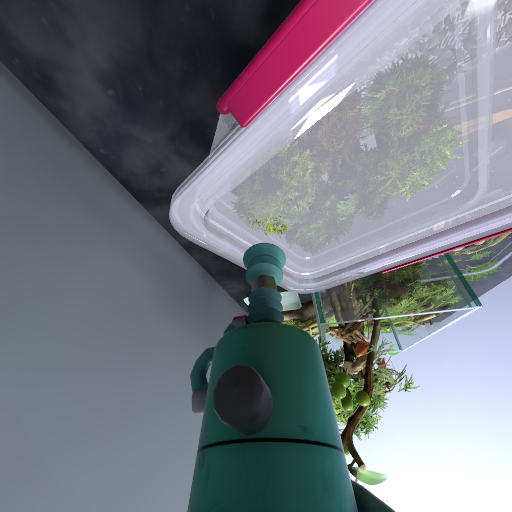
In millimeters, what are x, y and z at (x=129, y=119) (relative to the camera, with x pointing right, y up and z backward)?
(-133, 144, -225)

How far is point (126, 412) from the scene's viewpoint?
9.87 inches

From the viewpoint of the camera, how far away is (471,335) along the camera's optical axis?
35.41 inches

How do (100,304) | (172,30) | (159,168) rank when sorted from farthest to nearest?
(159,168)
(100,304)
(172,30)

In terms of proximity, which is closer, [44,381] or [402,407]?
[44,381]

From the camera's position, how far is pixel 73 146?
246 millimetres

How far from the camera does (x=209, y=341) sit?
47.4 centimetres

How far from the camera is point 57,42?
0.576ft

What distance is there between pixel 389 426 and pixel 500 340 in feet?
1.88

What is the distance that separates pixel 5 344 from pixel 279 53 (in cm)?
25.8

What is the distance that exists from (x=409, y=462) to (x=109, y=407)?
104.9cm

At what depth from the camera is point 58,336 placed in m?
0.20

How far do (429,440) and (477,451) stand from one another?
0.447 feet

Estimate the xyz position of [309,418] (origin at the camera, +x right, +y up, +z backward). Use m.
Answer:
(0.013, -0.039, -0.051)

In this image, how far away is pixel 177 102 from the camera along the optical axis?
21.4 centimetres

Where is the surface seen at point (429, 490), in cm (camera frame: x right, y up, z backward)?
(58.1, -78.5, -71.6)

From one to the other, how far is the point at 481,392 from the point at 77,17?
1365 millimetres

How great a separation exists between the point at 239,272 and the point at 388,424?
2.897ft

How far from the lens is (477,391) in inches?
31.79

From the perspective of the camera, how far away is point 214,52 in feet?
0.60

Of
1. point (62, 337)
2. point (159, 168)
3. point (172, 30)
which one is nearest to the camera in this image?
point (172, 30)

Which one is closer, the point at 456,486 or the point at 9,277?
the point at 9,277

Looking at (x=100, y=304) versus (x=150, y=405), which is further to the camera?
(x=150, y=405)
